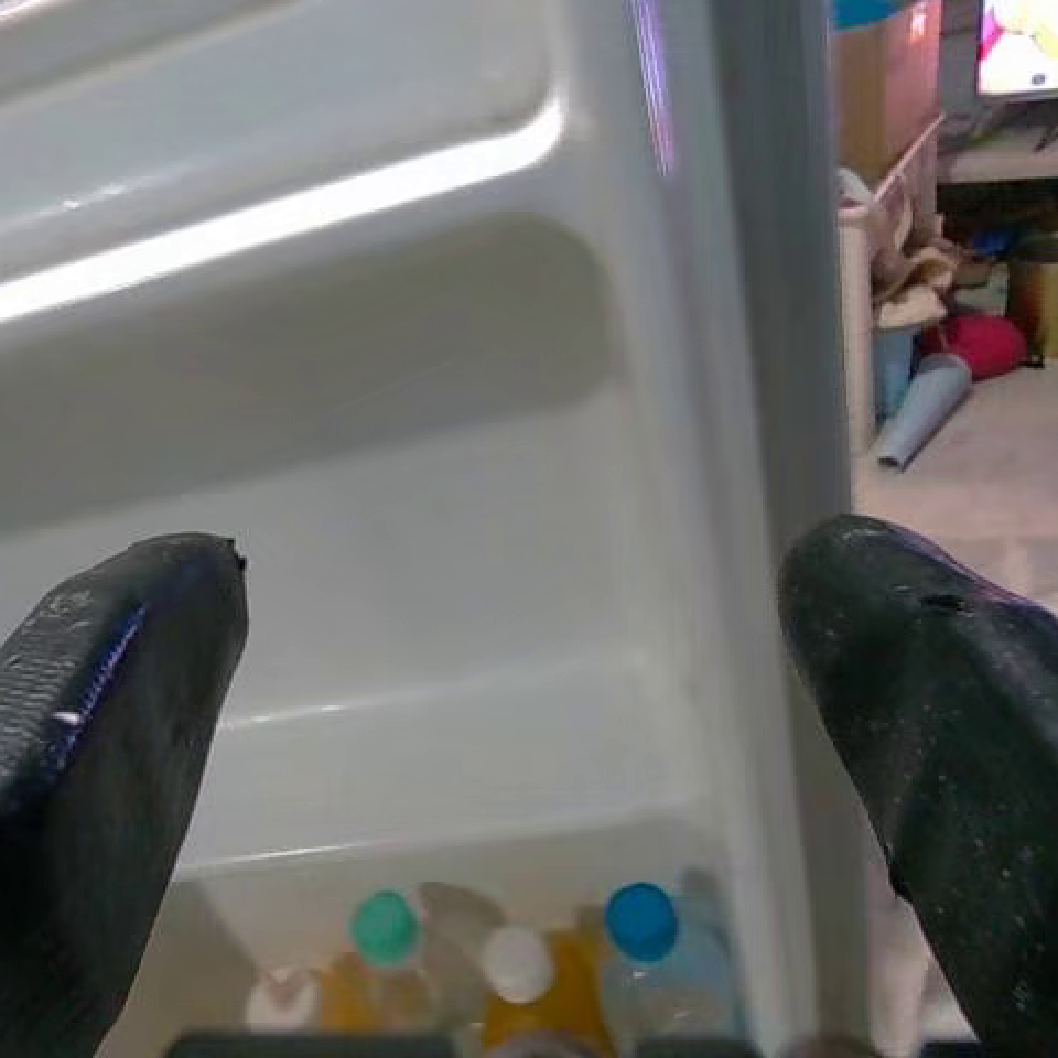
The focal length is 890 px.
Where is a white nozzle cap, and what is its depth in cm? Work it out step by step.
Location: (519, 968)
Edge pixels: (491, 937), (545, 992)
Size in the image = √((545 - 491)² + (992 - 937)²) = 77 px
Physical size ≈ 3.5 cm
Depth = focal length · physical size / size in the image = 890 · 3.5 / 77 = 40.5 cm
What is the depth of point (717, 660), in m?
0.241
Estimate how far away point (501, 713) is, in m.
0.349
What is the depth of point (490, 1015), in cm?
44.4
